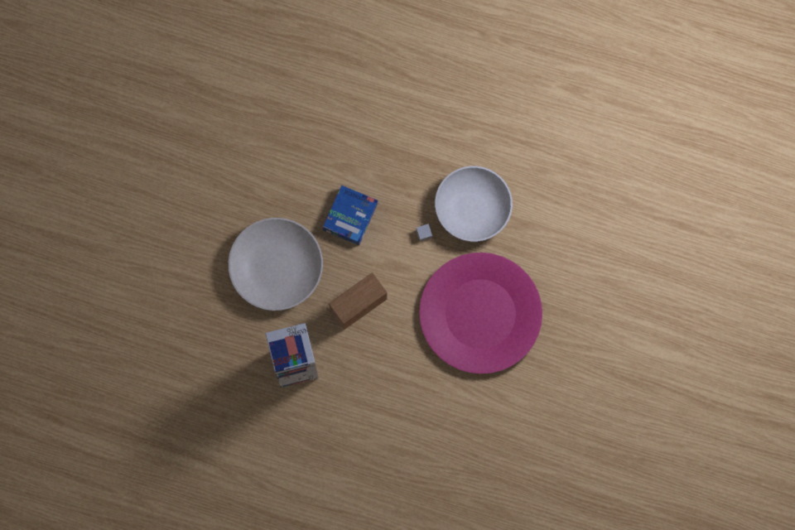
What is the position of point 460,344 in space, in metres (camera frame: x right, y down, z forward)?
(0.112, 0.140, 3.108)

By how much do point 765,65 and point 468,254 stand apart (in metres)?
0.66

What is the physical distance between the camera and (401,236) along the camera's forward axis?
3151 millimetres

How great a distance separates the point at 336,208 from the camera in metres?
3.13

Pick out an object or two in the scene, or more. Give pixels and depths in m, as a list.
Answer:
- bowl (275,263): 3.134 m

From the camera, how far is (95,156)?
3.17 metres

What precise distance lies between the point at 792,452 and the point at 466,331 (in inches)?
24.00

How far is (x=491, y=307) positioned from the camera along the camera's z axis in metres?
3.12

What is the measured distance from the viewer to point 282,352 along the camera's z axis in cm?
291.1

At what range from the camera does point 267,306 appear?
3.09m

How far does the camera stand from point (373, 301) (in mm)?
3057

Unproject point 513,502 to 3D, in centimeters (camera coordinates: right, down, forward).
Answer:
(20.1, 41.4, 305.9)

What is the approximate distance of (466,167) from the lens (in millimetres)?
3133

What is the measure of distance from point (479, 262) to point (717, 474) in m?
0.56

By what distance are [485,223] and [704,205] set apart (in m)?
0.40
